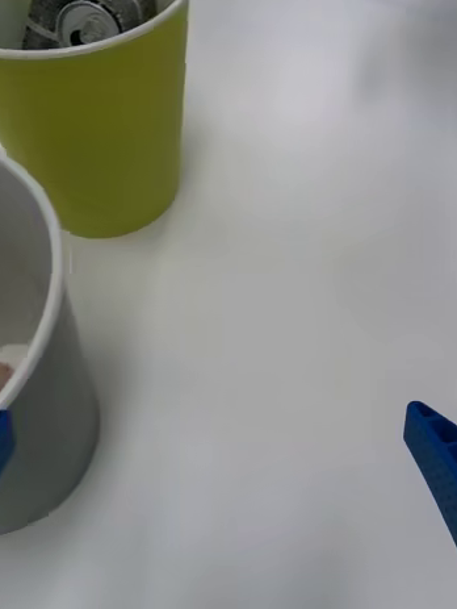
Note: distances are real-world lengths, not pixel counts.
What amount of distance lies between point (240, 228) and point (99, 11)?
23.8 cm

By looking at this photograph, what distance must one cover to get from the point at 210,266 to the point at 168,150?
11.7cm

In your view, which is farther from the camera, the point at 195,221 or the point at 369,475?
the point at 195,221

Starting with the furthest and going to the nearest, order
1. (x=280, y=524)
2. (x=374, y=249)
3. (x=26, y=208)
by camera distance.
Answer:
(x=374, y=249) → (x=280, y=524) → (x=26, y=208)

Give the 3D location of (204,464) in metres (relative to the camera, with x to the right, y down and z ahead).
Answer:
(-0.019, 0.126, 0.416)

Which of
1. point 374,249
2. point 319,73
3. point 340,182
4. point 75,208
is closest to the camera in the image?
point 75,208

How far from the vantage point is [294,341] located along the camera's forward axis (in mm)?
469

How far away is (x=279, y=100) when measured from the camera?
62.4cm

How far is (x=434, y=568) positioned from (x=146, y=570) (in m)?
0.208

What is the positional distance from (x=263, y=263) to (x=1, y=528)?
1.021ft

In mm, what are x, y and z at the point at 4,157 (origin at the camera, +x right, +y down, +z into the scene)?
(-117, -77, 262)

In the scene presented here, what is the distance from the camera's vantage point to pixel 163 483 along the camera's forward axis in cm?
40.8

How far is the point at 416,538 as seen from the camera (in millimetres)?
394

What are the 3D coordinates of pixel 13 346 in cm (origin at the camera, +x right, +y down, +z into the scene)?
(-19.1, 3.7, 45.5)

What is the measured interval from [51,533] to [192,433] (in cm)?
12.7

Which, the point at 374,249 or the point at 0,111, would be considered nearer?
the point at 0,111

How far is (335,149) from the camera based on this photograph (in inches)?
23.07

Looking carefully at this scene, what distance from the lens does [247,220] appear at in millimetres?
534

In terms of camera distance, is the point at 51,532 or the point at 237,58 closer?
the point at 51,532

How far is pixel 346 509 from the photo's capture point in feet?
1.321

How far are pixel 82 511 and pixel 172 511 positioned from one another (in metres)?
0.069

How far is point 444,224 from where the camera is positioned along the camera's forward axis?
21.15 inches

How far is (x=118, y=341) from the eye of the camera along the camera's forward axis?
46.5cm
